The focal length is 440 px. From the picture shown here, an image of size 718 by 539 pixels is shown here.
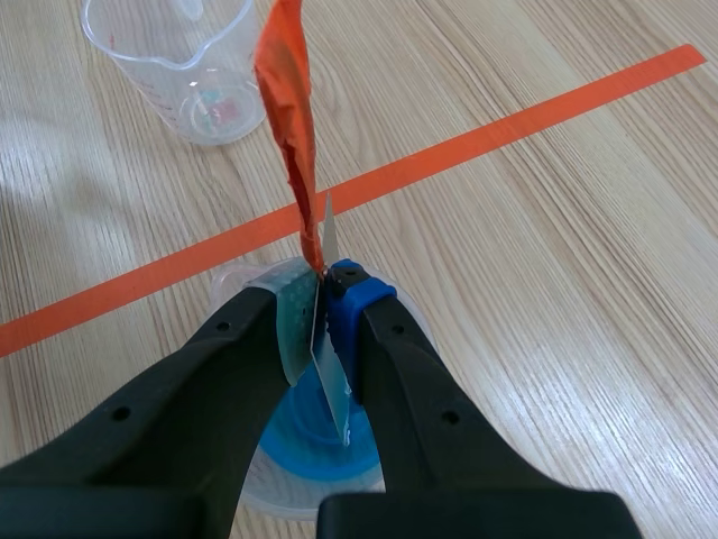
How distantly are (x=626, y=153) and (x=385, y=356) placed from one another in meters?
0.279

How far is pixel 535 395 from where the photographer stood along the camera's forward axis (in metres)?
0.237

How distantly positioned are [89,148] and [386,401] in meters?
0.322

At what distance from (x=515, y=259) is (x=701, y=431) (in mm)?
130

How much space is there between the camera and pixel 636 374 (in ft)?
0.781

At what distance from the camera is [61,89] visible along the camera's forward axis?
0.330m

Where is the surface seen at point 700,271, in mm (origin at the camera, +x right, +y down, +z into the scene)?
(198, 2, 256)

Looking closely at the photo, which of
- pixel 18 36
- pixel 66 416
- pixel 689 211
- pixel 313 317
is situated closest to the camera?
pixel 313 317

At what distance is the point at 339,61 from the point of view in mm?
325

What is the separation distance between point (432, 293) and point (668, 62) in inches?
9.65

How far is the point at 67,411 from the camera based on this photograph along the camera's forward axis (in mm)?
246

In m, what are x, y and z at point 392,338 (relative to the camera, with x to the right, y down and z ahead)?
(0.005, 0.014, 0.089)

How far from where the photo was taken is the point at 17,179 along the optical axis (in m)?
0.304

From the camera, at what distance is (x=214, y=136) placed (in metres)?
0.293

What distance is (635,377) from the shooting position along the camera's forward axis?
23.7 centimetres

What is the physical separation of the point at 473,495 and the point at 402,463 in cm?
2.9

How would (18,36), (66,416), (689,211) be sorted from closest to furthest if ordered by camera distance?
1. (66,416)
2. (689,211)
3. (18,36)

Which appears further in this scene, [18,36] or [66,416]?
[18,36]

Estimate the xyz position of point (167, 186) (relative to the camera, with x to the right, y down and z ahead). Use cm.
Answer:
(-13.4, -5.4, 29.5)

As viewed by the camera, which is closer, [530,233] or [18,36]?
[530,233]

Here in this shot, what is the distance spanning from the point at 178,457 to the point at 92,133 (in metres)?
0.324

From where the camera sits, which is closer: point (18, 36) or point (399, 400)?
point (399, 400)

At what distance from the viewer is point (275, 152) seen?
301 millimetres
